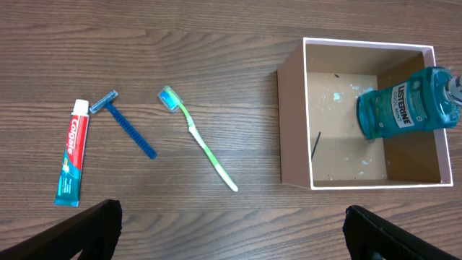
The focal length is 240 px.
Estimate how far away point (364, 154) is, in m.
0.39
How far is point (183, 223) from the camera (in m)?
0.34
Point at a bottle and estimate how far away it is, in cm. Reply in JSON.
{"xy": [414, 105], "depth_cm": 29.0}
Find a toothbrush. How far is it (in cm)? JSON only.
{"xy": [169, 97], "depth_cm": 34.8}
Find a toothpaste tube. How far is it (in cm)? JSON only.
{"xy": [68, 192], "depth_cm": 31.2}
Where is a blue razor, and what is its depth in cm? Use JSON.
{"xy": [105, 102], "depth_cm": 33.2}
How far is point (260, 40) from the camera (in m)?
0.40
